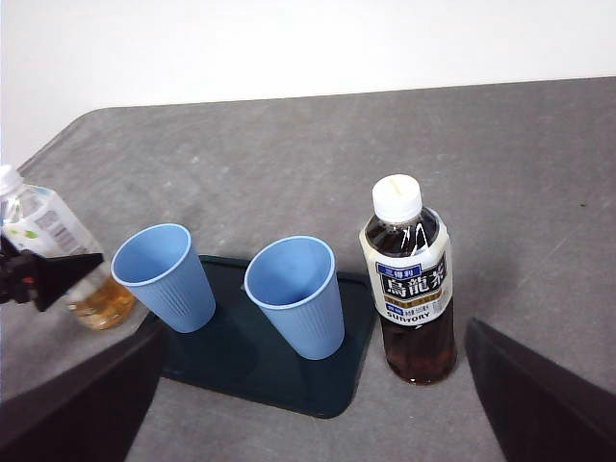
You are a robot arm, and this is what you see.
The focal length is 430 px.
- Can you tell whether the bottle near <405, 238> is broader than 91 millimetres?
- Nope.
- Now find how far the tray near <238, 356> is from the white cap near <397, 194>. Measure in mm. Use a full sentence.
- The direct distance between the white cap near <397, 194> and the tray near <238, 356> works out to 270 millimetres.
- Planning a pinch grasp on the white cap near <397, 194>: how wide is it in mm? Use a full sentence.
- The width across the white cap near <397, 194> works out to 29 millimetres.
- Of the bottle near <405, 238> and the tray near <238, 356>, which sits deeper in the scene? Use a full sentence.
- For the bottle near <405, 238> versus the tray near <238, 356>, the deeper object is the tray.
